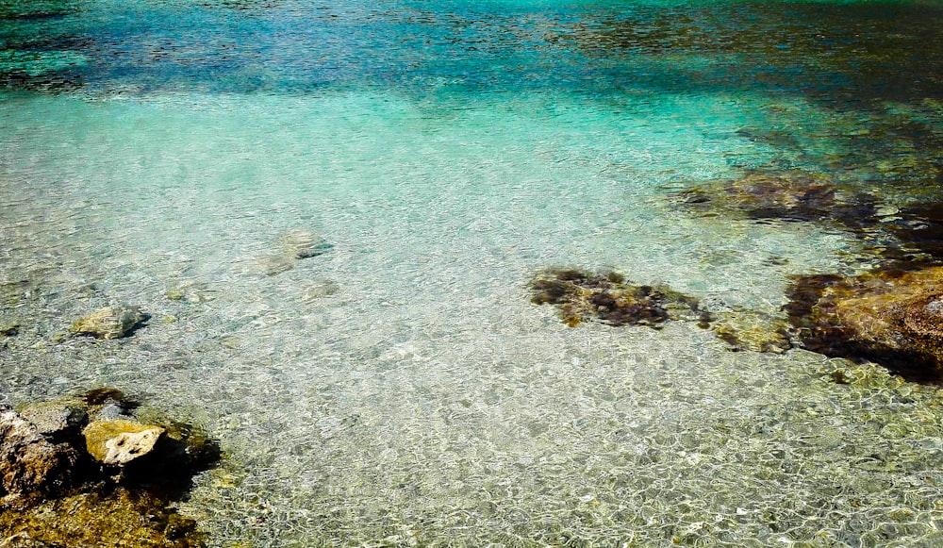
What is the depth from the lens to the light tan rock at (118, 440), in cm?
314.1
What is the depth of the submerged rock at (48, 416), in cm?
316.6
